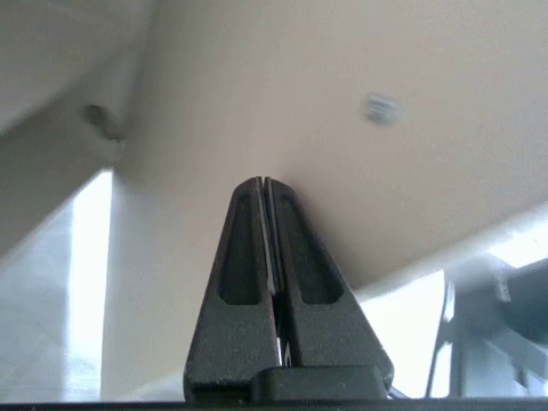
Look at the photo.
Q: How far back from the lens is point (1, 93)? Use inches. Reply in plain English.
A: Point (1, 93) is at a depth of 12.4in.
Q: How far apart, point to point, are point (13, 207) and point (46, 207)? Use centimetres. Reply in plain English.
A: Measured point to point, point (13, 207) and point (46, 207) are 4.4cm apart.
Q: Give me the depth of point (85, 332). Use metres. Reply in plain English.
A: The camera sees point (85, 332) at a depth of 0.609m.
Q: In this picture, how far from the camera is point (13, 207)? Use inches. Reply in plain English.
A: Along the camera's viewing axis, point (13, 207) is 20.1in out.
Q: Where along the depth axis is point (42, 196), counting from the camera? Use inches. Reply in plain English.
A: Looking through the camera, point (42, 196) is about 21.3in away.
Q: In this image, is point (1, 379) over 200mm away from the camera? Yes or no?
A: Yes.
